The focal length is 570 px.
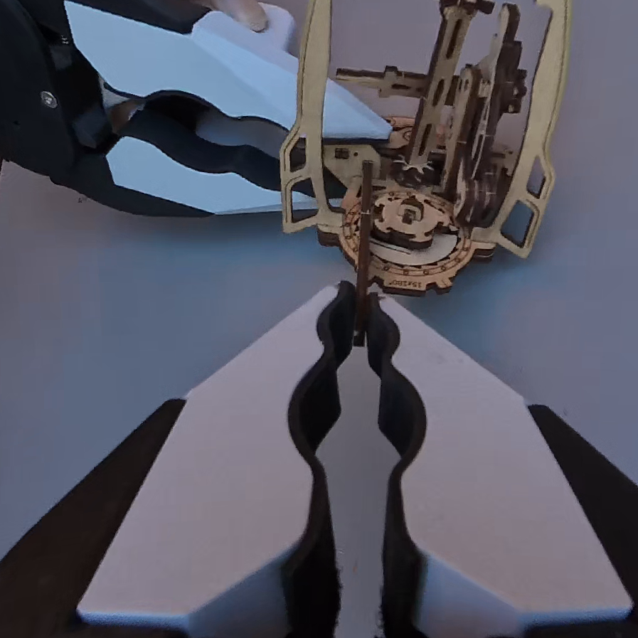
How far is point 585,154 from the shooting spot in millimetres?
188

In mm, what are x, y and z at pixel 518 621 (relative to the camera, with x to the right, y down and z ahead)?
(22, 34, 61)

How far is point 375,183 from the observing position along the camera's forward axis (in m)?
0.17

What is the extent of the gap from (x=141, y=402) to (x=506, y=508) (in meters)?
0.19

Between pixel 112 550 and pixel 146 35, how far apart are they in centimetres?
15.6

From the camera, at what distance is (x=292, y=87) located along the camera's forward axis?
177 millimetres

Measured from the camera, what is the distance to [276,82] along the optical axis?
0.18m

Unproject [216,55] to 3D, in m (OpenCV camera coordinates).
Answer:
(-0.029, -0.077, 0.175)

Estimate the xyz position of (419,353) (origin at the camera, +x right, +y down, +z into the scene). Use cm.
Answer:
(1.9, 0.7, 10.6)

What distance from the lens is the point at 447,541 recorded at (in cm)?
7.0

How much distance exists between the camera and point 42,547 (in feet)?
0.24

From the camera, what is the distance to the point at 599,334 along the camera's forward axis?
0.17m

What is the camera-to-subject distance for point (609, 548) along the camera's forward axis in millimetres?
67

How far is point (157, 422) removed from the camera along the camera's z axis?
93 millimetres
